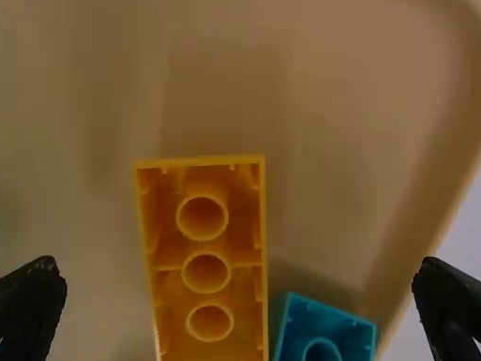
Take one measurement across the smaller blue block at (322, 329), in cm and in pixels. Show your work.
Actual size ≈ 3.2 cm
Opposite edges: (274, 329), (375, 329)
Size in the image = 375 - 274 = 101 px
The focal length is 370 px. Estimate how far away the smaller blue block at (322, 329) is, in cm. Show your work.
Distance = focal length * actual size / size in the image = 370 * 3.2 / 101 = 11.7 cm
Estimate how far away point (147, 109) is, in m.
0.106
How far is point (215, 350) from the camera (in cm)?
10.6
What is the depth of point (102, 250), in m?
0.120
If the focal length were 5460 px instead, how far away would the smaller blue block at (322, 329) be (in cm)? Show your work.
Distance = focal length * actual size / size in the image = 5460 * 3.2 / 101 = 173.0 cm
